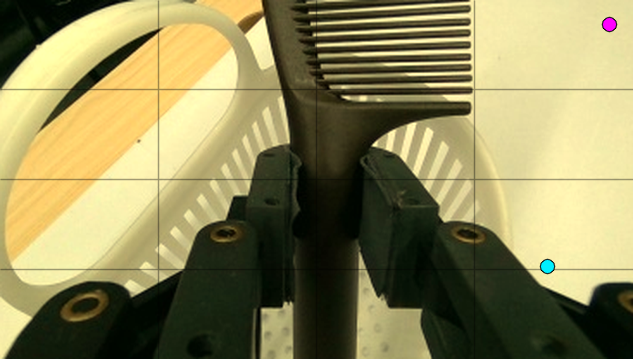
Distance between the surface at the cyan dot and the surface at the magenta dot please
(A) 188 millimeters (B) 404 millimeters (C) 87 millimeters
A
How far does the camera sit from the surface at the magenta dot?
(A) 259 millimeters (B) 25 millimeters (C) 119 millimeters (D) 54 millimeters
A
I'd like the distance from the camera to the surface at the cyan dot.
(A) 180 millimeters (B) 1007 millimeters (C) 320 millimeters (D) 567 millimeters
A
